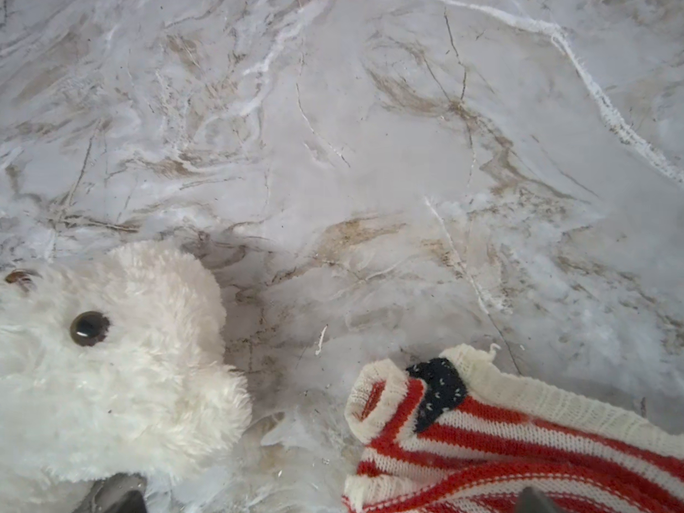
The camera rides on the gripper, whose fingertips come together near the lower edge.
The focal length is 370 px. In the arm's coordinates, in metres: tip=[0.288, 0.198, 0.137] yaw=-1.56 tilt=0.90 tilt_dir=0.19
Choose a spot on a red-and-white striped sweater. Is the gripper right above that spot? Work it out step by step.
Red-and-white striped sweater: pixel (557, 473)
Where the gripper would land: (370, 491)
Gap right in the picture ≈ 0.089 m
Gap up in the picture ≈ 0.007 m
Picture right, in the arm's axes = (cos(yaw), sin(yaw)) = (cos(-1.56), sin(-1.56)) = (0.011, -1.000)
Picture up, in the arm's axes = (-sin(yaw), cos(yaw)) = (1.000, 0.011)
Move = gap right × picture right + gap up × picture up = 0.089 × (0.011, -1.000) + 0.007 × (1.000, 0.011) = (0.008, -0.089) m
Goal = tip + move = (0.288, 0.198) + (0.008, -0.089) = (0.296, 0.109) m
Length of the move = √(0.008² + (-0.089)²) = 0.089 m
Lined up (within 0.02 m)? 0.089 ≥ 0.02, so no
